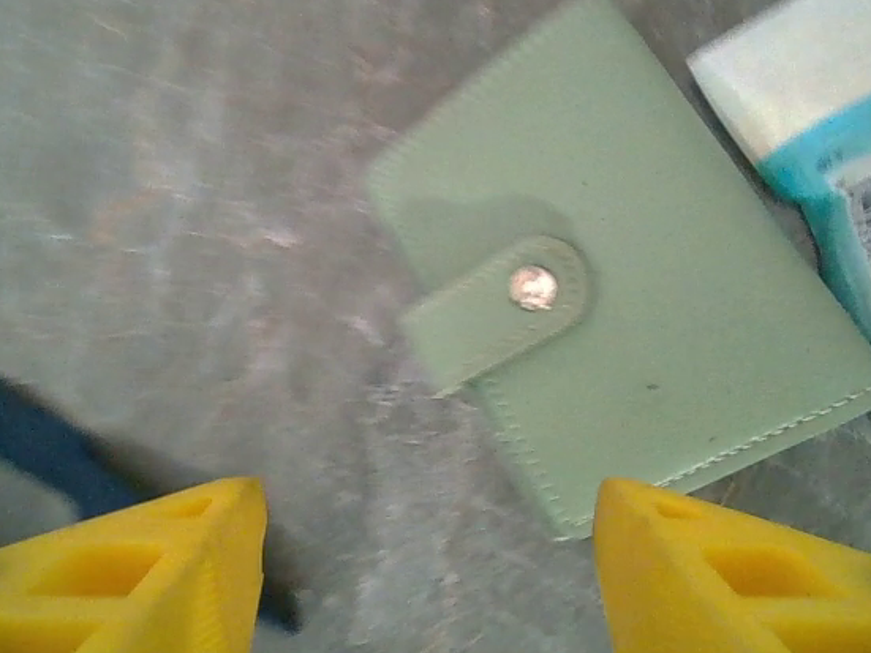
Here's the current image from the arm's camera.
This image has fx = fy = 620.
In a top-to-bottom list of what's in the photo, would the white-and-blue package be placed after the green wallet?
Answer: no
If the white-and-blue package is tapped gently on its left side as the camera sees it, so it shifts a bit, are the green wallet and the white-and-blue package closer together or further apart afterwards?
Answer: further apart
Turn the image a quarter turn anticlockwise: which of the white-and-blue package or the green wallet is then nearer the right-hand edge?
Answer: the green wallet
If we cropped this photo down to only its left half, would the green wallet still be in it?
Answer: no
